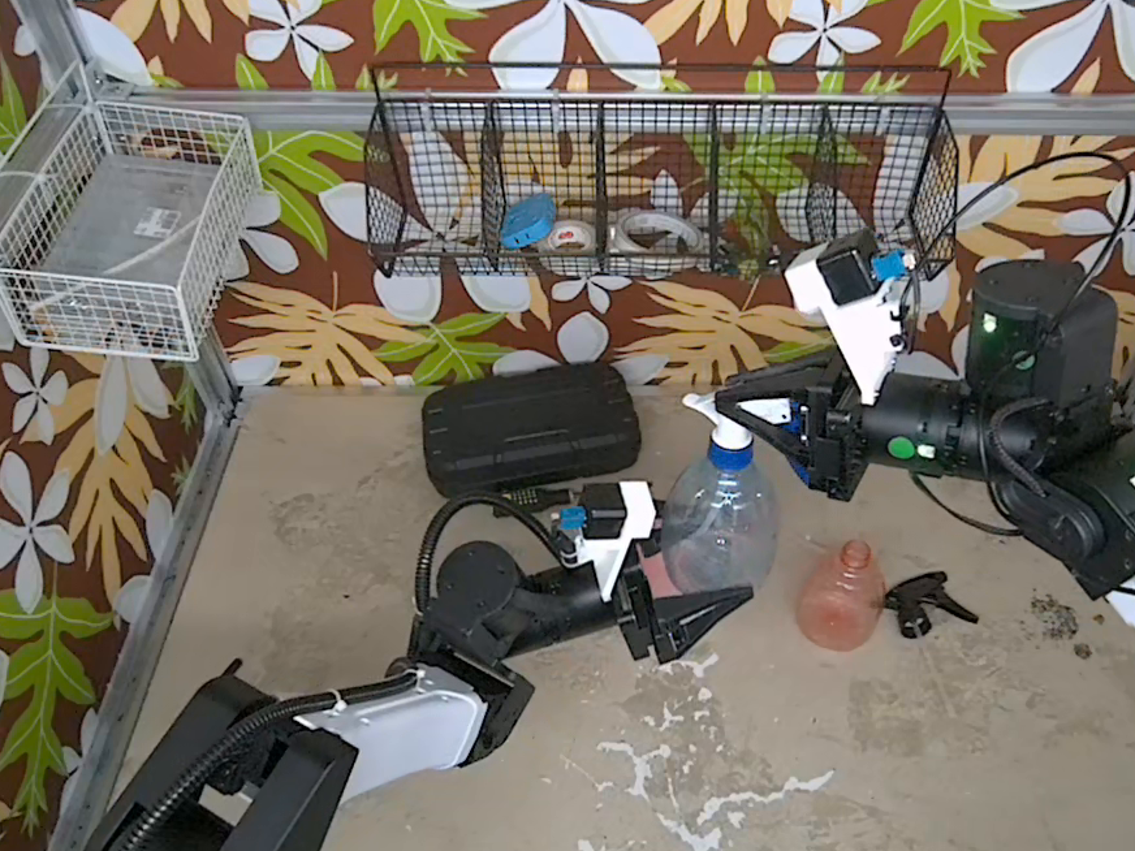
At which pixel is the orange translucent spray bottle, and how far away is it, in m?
(840, 599), 1.021 m
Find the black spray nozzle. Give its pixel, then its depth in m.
(915, 597), 1.028 m
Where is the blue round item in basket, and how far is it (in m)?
(527, 221), 0.959 m
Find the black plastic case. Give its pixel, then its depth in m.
(538, 431), 1.107 m
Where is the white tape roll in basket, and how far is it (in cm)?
(643, 230), 99.6 cm
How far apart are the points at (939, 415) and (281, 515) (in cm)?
81.9
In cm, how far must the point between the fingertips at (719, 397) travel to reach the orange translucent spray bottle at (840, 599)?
46.3
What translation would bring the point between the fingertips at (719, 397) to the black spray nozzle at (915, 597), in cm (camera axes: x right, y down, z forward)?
24.9, 17.8, 40.1
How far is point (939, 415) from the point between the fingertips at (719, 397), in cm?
14.5
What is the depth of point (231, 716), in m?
0.496
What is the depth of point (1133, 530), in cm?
45.9
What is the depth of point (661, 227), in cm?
99.8
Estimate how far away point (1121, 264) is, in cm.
112.4
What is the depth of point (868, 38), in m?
0.909
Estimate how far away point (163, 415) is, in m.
1.142
